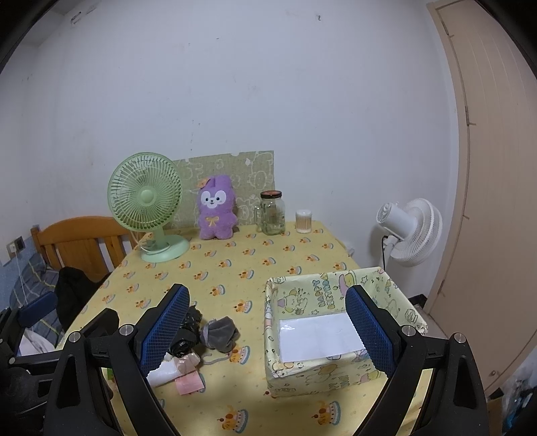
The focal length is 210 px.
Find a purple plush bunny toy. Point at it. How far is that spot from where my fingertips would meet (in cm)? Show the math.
Where the fingertips would meet: at (268, 286), depth ~ 12.9 cm
Purple plush bunny toy: at (217, 220), depth ~ 67.1 cm
Ahead = object depth - fingertip depth = 67.1 - 12.9 = 54.2 cm
Right of the fingertips ~ -16.4 cm
Down from the fingertips ~ -6.9 cm
Straight-line distance = sqrt(ahead**2 + right**2 + down**2) = sqrt(54.2**2 + (-16.4)**2 + (-6.9)**2) = 57.0 cm
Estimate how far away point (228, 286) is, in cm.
45.3
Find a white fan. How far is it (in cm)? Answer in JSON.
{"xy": [415, 226], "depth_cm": 64.7}
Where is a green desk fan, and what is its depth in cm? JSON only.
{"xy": [144, 186], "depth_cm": 44.8}
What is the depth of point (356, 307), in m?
0.10
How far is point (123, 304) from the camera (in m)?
0.38
